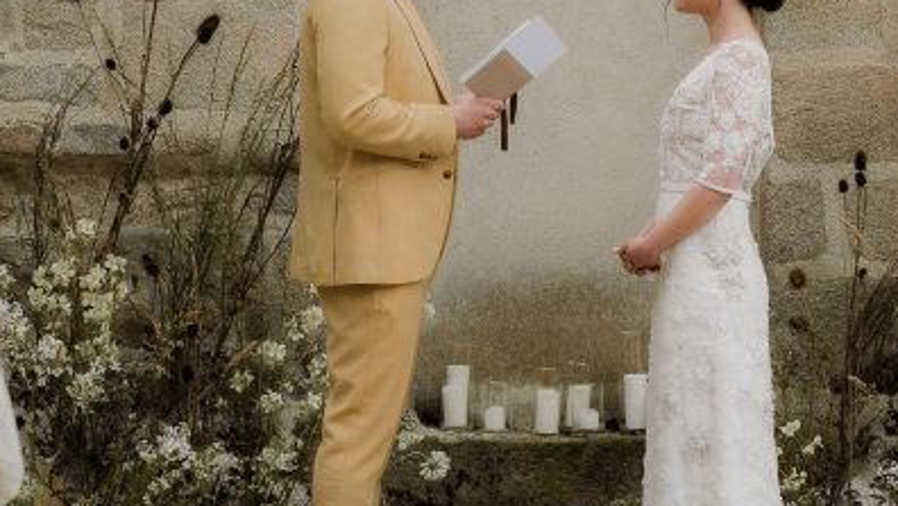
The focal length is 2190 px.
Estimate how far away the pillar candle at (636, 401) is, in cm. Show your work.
Opposite edges: (635, 373), (634, 431)
Physical size ≈ 16.7 cm
Apparent size = √((635 − 634)² + (431 − 373)²) = 58 px
Distance from the camera = focal length × physical size ÷ apparent size = 2190 × 16.7 ÷ 58 = 630.6 cm
